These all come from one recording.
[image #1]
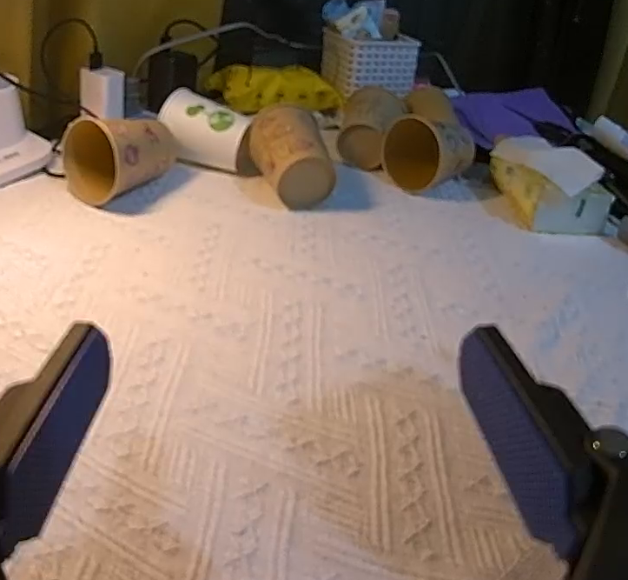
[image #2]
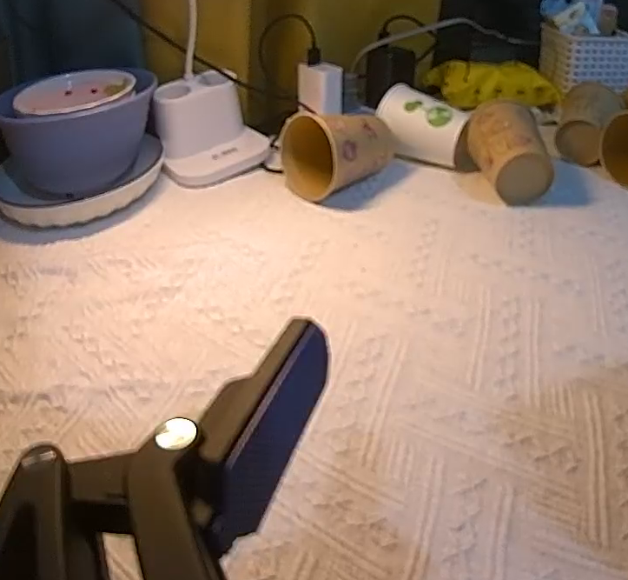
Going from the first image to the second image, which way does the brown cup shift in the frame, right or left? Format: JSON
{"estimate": "right"}

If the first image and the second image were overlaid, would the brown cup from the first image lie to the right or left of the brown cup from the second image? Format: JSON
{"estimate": "left"}

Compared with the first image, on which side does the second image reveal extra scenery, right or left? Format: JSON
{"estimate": "left"}

